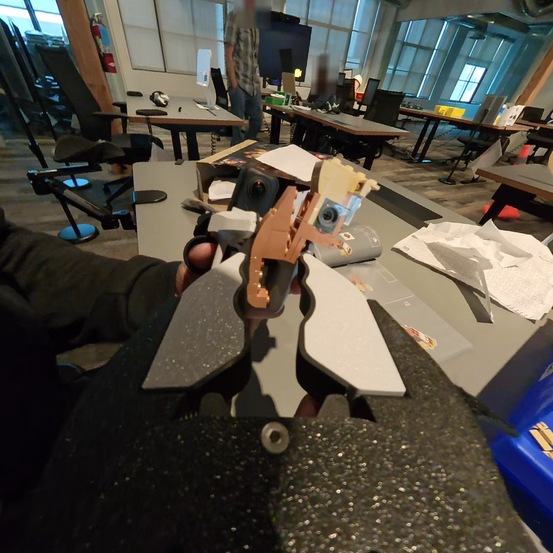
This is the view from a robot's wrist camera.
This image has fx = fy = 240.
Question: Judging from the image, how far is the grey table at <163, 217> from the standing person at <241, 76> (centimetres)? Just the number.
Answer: 287.6

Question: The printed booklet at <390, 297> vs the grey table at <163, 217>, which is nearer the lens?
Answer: printed booklet

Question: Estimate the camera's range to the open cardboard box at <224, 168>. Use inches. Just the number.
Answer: 21.0

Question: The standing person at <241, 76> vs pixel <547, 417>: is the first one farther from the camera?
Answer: yes

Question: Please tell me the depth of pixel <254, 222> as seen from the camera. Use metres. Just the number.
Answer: 0.131

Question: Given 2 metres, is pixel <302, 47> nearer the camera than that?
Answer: no

